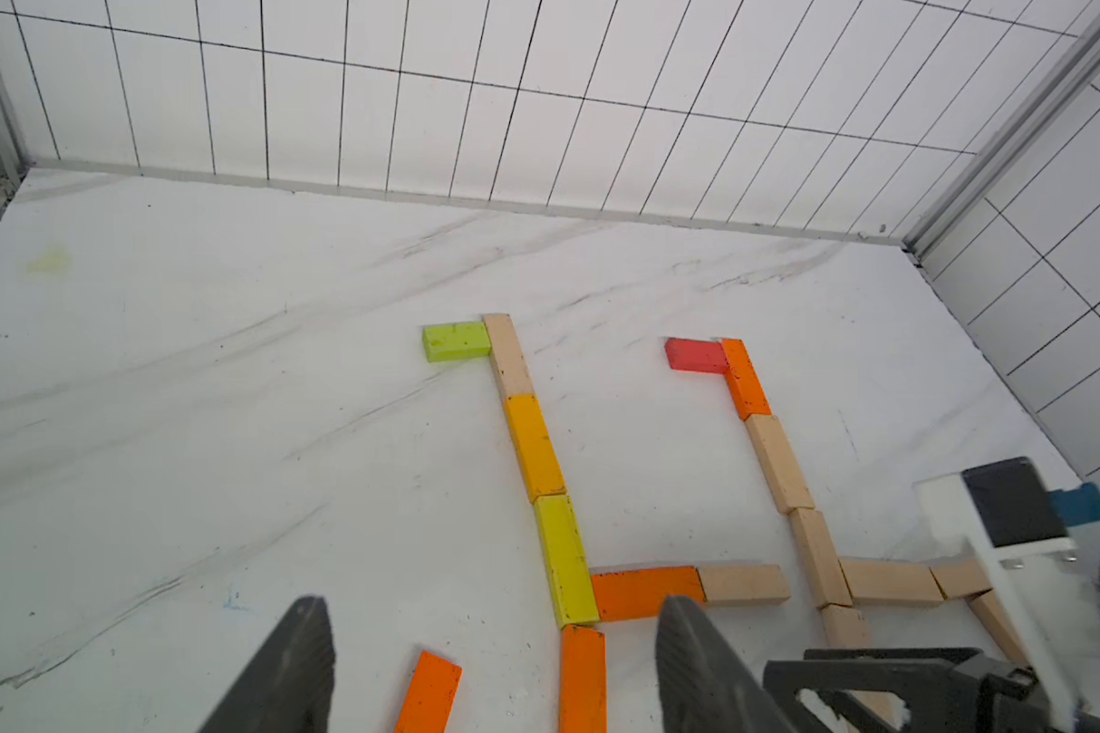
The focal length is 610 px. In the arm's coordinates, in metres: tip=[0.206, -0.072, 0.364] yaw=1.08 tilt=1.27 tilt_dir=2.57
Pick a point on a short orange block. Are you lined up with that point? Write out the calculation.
Short orange block: at (630, 590)
Where the gripper would land if it went straight down: below the picture
Gap right in the picture ~ 0.198 m
Gap up in the picture ~ 0.139 m
Picture right, in the arm's axes = (cos(yaw), sin(yaw)) = (cos(1.08), sin(1.08)) = (0.471, 0.882)
Picture up, in the arm's axes = (-sin(yaw), cos(yaw)) = (-0.882, 0.471)
Move = gap right * picture right + gap up * picture up = 0.198 * (0.471, 0.882) + 0.139 * (-0.882, 0.471) = (-0.029, 0.240) m
New position = tip + move = (0.206, -0.072) + (-0.029, 0.240) = (0.177, 0.168) m
Length of the move = sqrt((-0.029)**2 + 0.240**2) = 0.242 m
Lined up (within 0.02 m)? 0.242 >= 0.02, so no
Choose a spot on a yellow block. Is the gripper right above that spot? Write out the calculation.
Yellow block: at (564, 553)
Where the gripper would land if it went straight down: below the picture
Gap right in the picture ~ 0.148 m
Gap up in the picture ~ 0.160 m
Picture right, in the arm's axes = (cos(yaw), sin(yaw)) = (cos(1.08), sin(1.08)) = (0.471, 0.882)
Picture up, in the arm's axes = (-sin(yaw), cos(yaw)) = (-0.882, 0.471)
Move = gap right * picture right + gap up * picture up = 0.148 * (0.471, 0.882) + 0.160 * (-0.882, 0.471) = (-0.071, 0.206) m
New position = tip + move = (0.206, -0.072) + (-0.071, 0.206) = (0.135, 0.134) m
Length of the move = sqrt((-0.071)**2 + 0.206**2) = 0.218 m
Lined up (within 0.02 m)? 0.218 >= 0.02, so no
